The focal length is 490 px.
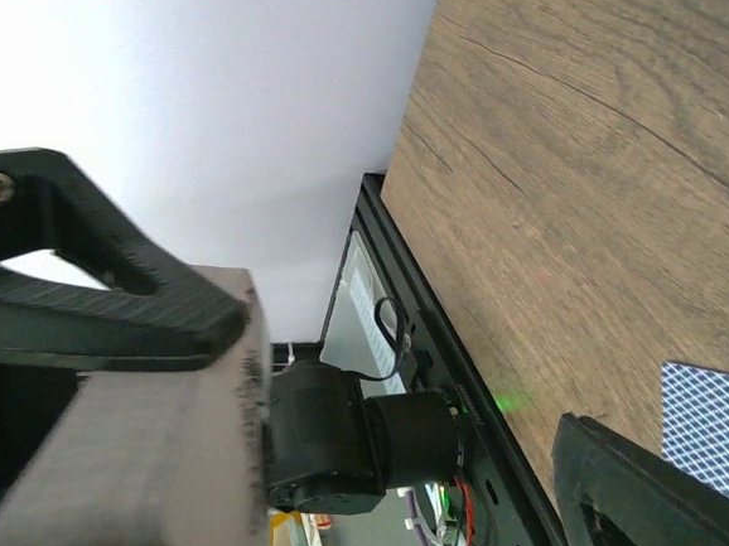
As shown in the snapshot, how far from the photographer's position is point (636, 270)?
0.225m

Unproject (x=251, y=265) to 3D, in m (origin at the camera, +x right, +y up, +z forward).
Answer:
(-0.139, 0.009, 0.603)

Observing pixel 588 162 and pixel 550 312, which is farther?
pixel 550 312

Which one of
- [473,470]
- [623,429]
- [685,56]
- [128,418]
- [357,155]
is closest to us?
[128,418]

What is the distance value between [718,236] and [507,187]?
135mm

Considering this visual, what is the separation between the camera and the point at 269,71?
0.457 m

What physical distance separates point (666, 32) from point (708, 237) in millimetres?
90

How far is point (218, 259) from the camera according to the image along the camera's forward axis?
0.584 meters

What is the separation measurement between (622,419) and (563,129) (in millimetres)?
151

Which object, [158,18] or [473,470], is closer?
[473,470]

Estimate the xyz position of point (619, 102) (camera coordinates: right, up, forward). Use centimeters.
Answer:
(12.0, 8.0, 23.2)

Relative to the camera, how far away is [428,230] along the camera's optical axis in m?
0.412

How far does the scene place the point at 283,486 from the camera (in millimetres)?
272

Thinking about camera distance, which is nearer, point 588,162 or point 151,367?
point 151,367

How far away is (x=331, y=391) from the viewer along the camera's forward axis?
30.5cm

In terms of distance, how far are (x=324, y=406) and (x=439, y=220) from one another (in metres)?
0.177

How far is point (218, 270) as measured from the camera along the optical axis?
10.5cm

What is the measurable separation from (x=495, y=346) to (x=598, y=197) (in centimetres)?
12.1

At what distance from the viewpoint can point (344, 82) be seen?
1.588 ft

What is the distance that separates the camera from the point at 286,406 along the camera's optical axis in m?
0.294

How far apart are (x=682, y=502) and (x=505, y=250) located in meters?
0.261

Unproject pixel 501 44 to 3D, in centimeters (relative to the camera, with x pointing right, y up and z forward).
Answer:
(8.8, 14.8, 31.8)

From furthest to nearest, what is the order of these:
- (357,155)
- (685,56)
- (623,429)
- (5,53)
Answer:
(357,155) > (5,53) > (623,429) > (685,56)
